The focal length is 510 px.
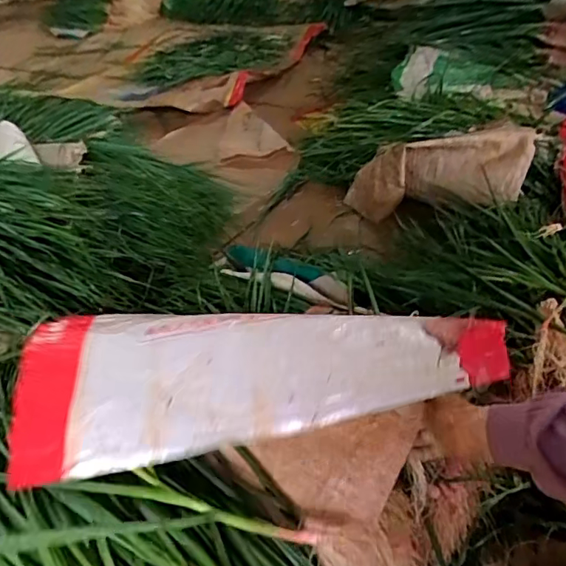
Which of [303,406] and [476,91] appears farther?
[476,91]

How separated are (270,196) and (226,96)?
0.819 metres

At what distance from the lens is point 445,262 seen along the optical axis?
2.938 ft

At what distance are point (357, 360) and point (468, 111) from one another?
125.2 cm

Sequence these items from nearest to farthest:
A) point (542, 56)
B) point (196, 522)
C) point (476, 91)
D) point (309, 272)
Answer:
1. point (196, 522)
2. point (309, 272)
3. point (476, 91)
4. point (542, 56)

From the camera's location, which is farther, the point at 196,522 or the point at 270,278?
the point at 270,278

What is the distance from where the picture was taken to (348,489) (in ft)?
1.916

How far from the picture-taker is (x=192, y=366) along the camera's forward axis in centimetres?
63.2

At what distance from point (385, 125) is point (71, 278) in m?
1.033

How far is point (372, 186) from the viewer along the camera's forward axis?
1.422 m

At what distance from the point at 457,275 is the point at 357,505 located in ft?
1.456

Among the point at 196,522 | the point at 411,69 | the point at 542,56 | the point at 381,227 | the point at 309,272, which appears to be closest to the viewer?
the point at 196,522

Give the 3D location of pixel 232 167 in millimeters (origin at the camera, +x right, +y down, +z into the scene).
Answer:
(-168, -383, 1699)

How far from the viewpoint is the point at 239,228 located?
4.625ft

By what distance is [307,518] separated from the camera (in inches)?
22.49

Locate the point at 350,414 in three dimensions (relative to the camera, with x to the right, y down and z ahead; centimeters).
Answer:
(7.4, 14.3, 55.9)

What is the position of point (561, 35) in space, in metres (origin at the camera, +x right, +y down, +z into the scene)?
(1.179, -1.045, 2.170)

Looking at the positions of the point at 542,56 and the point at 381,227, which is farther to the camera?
the point at 542,56

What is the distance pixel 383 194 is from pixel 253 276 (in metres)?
0.513

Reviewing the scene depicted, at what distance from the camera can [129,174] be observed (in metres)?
1.284

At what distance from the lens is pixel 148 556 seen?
51.2 centimetres

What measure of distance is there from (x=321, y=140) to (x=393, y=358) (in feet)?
3.781

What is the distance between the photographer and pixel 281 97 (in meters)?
2.310
